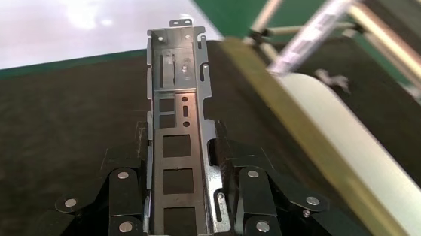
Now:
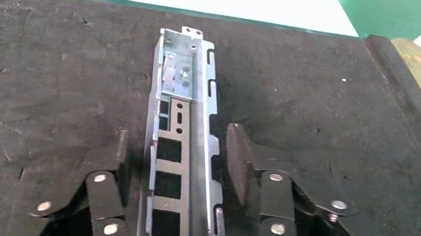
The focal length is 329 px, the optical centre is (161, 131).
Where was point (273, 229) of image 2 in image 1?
on the gripper
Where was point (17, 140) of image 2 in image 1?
out of view
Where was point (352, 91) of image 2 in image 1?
hidden
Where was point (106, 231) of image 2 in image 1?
on the gripper
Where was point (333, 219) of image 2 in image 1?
on the gripper
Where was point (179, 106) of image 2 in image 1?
moved
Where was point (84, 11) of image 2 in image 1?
out of view
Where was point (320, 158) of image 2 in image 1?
hidden
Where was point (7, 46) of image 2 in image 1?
out of view
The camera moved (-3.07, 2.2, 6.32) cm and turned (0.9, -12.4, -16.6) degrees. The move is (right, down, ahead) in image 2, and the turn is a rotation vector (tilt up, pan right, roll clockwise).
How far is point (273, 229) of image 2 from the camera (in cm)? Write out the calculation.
Match in image 1: it moves with the camera, so can't triangulate
Estimated depth ≈ 9.1 cm
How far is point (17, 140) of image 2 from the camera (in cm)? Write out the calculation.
Match in image 1: out of view, so can't triangulate
Estimated depth ≈ 16.1 cm
